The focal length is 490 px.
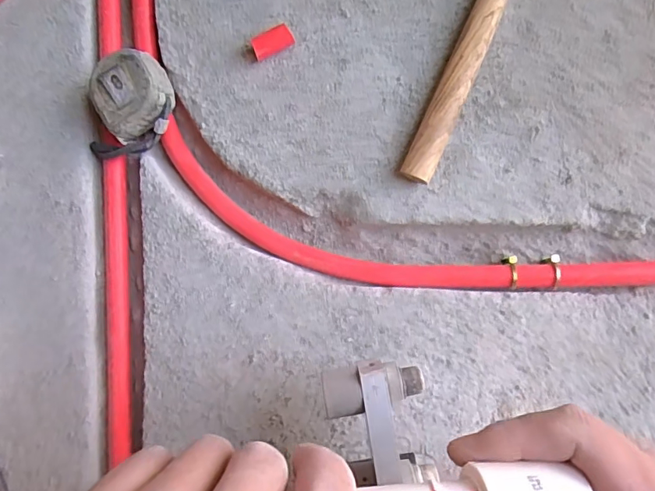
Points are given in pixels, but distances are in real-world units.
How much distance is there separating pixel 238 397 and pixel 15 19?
1.306 ft

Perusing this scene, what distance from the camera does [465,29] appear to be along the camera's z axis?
42.6cm

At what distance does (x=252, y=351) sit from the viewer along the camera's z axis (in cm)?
44.0

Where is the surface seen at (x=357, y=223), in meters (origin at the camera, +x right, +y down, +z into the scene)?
(0.028, -0.020, 0.454)

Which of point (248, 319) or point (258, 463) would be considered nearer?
point (258, 463)

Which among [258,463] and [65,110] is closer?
[258,463]

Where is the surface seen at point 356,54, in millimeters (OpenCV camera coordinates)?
(26, -170, 441)

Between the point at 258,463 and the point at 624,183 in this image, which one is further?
the point at 624,183

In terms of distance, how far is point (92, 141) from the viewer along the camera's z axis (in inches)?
17.93

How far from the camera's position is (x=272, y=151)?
1.453 feet

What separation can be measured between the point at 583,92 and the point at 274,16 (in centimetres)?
28.3

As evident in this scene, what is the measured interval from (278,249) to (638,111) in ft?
1.118

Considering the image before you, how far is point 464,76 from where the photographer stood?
41.8cm

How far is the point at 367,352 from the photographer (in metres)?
0.435

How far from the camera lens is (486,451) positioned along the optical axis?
0.633ft

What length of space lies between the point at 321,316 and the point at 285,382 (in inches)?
2.64

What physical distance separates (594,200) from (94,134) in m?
0.456

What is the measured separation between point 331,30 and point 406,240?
0.203 m

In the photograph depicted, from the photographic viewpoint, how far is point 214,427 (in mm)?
438

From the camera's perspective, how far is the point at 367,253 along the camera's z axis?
46.6cm

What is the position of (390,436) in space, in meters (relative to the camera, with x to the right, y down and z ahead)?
(0.043, 0.131, 0.336)
